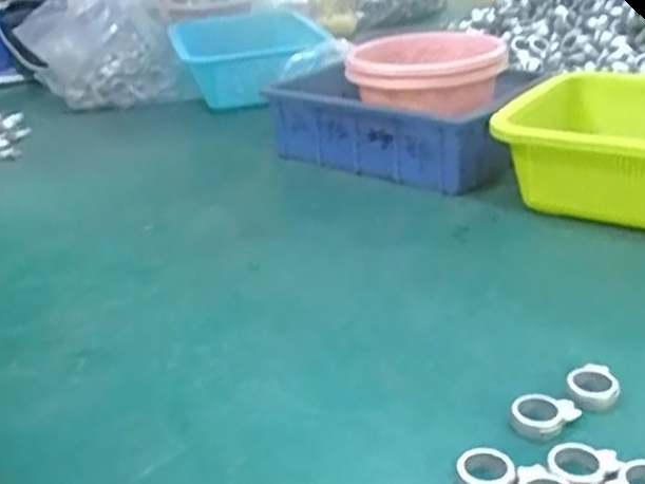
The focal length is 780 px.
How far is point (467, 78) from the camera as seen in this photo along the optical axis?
71.0cm

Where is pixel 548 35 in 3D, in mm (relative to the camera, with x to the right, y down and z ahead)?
(293, -267, 1005)

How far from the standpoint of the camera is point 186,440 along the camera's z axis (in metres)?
0.401

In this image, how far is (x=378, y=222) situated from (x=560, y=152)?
0.502 feet

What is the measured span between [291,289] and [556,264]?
0.617 feet

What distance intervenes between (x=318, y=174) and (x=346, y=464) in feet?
1.365

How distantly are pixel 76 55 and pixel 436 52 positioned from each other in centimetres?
47.1

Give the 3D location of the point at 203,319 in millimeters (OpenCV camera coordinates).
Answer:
(-79, 51, 514)

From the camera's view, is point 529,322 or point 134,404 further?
point 529,322

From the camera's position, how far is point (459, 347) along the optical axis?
1.502 feet

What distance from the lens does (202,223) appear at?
0.680 m

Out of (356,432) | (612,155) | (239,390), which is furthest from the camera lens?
(612,155)

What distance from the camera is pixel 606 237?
0.593 m

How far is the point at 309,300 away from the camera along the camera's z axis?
1.713ft

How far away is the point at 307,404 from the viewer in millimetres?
422

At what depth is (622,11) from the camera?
96.9cm

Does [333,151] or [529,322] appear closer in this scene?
[529,322]

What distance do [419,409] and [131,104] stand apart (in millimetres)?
741

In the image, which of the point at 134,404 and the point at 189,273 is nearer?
the point at 134,404

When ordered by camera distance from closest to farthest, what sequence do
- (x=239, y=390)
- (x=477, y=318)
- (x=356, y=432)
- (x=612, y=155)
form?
(x=356, y=432) → (x=239, y=390) → (x=477, y=318) → (x=612, y=155)

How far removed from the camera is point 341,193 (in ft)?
2.323

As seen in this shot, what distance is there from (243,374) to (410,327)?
0.353 feet

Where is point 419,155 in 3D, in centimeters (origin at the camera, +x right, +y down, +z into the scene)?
(8.6, -7.6, 68.7)
